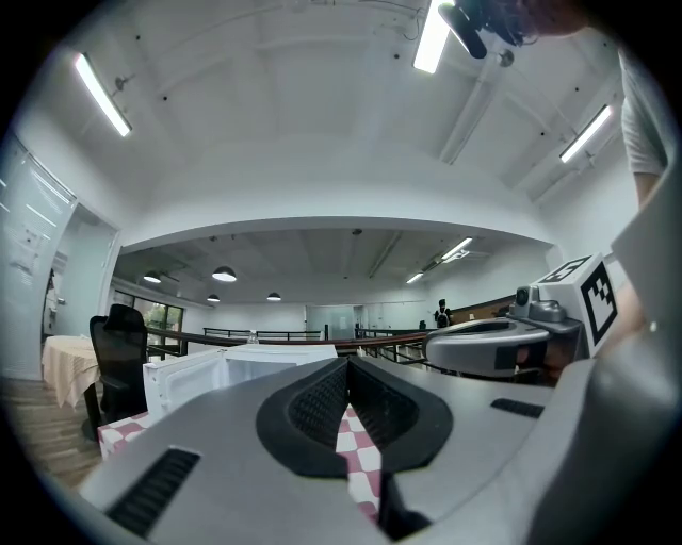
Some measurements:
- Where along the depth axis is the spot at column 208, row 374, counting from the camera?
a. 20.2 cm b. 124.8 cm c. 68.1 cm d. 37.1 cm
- d
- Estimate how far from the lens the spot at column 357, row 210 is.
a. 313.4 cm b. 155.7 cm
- b
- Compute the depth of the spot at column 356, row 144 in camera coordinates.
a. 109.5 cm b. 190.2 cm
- b
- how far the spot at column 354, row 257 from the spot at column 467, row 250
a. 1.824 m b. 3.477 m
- b
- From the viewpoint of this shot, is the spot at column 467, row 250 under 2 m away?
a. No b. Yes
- a
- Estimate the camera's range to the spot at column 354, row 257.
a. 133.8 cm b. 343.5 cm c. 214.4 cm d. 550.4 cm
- d
